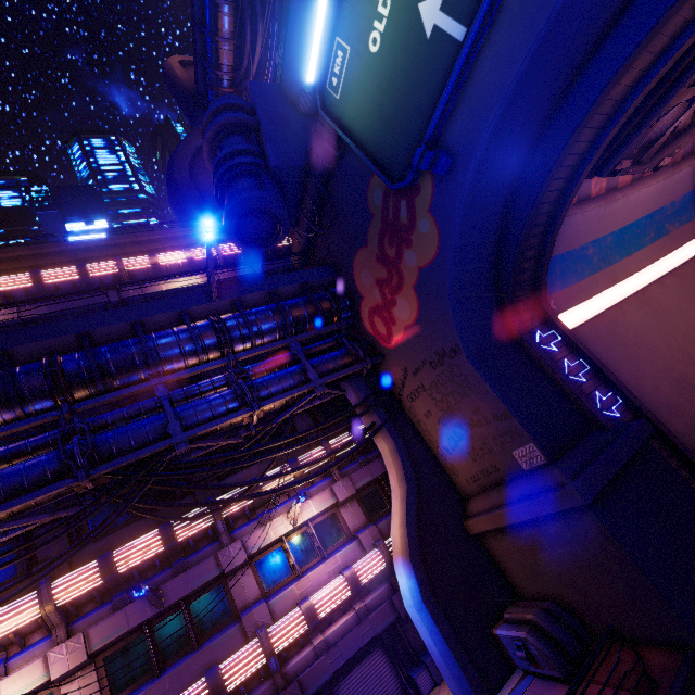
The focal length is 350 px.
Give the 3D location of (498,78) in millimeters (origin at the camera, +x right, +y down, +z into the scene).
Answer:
(3505, -6218, 8039)

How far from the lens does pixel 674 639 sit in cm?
808

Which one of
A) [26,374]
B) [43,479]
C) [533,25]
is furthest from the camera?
[26,374]

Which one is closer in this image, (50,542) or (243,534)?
(50,542)

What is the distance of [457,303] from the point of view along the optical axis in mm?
11367

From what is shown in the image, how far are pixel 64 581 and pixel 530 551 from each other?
48.0 feet

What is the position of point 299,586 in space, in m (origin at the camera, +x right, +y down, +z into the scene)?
(-1.80, 8.91, 12.93)

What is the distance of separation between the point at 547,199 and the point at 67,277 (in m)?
21.2

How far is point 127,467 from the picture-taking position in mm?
10656

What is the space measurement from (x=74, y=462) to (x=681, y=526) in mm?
16696

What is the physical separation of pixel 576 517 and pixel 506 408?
3220 millimetres

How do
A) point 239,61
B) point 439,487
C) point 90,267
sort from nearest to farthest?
point 439,487, point 90,267, point 239,61

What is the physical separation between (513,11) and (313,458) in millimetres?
15247

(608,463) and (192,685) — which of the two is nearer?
(608,463)

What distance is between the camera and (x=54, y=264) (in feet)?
64.7

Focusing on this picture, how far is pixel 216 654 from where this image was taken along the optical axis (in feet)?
37.1

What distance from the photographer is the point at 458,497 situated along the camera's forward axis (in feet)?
43.8

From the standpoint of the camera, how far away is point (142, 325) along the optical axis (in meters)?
12.1

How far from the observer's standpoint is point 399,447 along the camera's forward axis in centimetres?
1358

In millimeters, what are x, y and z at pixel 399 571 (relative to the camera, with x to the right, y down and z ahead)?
(1730, 7522, 11656)

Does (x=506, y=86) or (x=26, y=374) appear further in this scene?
(x=26, y=374)

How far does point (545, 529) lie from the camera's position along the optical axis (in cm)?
1017

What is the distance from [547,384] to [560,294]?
5229 mm
